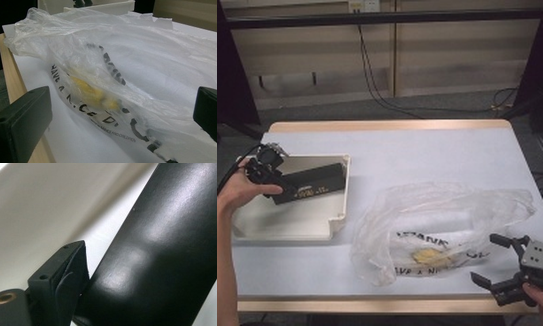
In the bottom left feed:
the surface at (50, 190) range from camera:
0.102 meters
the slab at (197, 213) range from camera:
0.077 meters
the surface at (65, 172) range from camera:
0.100 meters
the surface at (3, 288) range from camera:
0.139 meters
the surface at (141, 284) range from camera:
0.080 meters
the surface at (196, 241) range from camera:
0.077 meters
